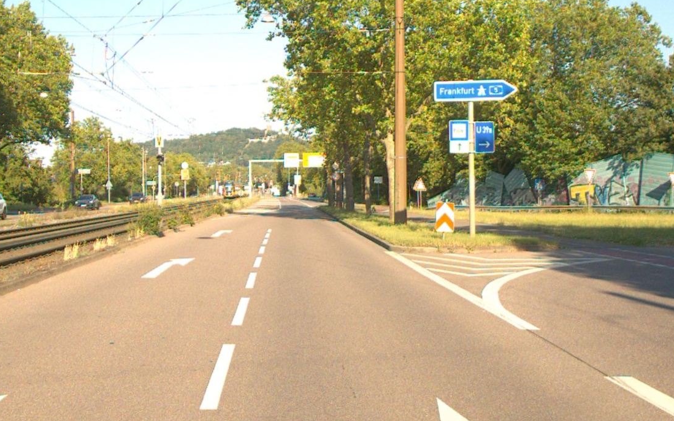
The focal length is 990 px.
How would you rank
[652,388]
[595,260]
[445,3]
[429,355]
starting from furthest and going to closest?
[445,3]
[595,260]
[429,355]
[652,388]

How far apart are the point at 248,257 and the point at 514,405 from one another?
55.6ft

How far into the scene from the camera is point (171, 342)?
10218 millimetres

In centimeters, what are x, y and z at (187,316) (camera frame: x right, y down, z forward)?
(-187, 127, 1245)

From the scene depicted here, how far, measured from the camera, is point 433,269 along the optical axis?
2068 centimetres

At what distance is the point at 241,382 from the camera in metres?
8.22

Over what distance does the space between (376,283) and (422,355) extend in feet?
25.0

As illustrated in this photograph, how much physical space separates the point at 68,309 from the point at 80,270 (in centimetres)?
642

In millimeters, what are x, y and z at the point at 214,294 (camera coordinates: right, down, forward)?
(-1874, 1224, 15179)

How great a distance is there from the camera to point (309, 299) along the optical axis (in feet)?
47.6

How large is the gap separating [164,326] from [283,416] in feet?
15.7

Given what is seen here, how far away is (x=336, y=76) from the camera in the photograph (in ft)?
161

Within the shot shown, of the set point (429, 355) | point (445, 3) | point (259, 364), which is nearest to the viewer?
point (259, 364)

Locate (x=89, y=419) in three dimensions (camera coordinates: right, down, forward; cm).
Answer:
(-168, 135, 670)

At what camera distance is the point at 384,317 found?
12.7m

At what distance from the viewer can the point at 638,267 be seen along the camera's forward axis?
75.1 ft

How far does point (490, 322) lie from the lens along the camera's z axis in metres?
12.4

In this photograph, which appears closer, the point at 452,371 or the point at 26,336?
the point at 452,371

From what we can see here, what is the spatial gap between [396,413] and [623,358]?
356 cm

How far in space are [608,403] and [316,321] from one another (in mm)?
5047

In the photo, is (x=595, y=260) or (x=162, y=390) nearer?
(x=162, y=390)

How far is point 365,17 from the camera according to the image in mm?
43028

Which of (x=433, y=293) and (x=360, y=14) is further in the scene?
(x=360, y=14)
